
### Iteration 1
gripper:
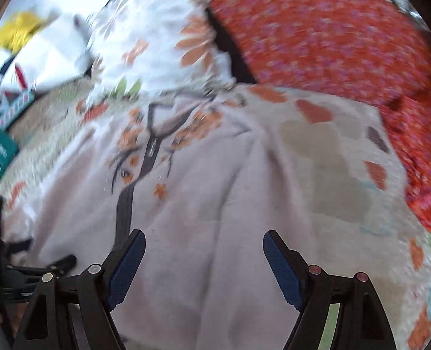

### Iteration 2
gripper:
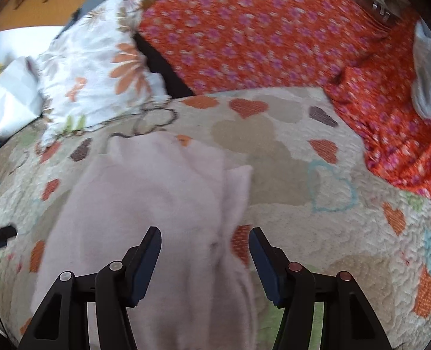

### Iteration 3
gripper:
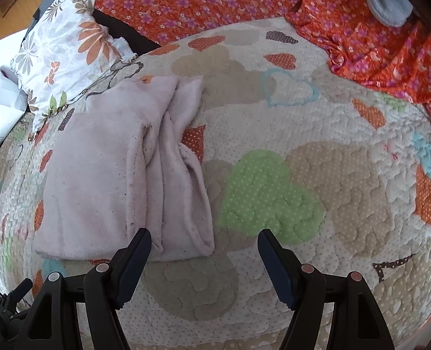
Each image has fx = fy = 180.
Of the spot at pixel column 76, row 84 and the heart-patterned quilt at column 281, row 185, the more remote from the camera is the spot at pixel column 76, row 84.
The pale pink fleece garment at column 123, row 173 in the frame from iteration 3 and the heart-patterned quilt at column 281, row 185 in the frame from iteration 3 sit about 137 millimetres from each other.
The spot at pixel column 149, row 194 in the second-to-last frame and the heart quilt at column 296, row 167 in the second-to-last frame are 206 millimetres apart.
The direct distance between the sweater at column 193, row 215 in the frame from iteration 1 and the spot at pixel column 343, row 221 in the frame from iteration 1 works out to 190 millimetres.
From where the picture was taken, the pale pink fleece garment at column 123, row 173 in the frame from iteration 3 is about 136 millimetres away.
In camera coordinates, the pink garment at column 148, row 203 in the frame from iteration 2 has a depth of 161 millimetres.
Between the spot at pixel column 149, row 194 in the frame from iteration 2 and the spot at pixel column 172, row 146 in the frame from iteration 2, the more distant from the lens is the spot at pixel column 172, row 146 in the frame from iteration 2.
